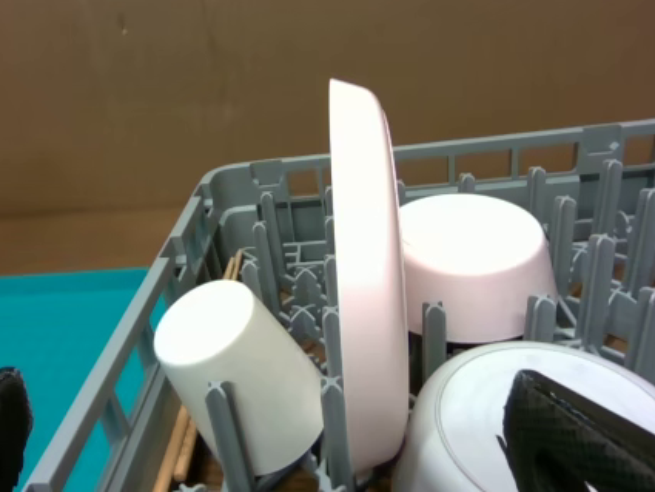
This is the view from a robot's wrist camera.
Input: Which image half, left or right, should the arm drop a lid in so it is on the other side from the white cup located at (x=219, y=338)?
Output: right
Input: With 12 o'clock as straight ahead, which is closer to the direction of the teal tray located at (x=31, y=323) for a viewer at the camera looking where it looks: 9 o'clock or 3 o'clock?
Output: 9 o'clock
